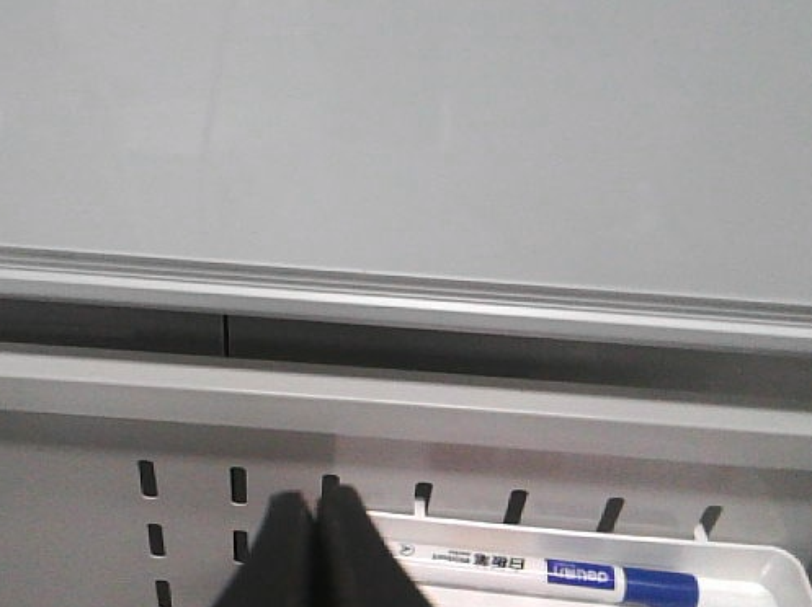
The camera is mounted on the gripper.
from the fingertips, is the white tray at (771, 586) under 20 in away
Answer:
Yes.
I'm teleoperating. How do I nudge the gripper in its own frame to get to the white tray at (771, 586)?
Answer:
Right: 7.6 in, then down: 5.8 in, then forward: 7.0 in.
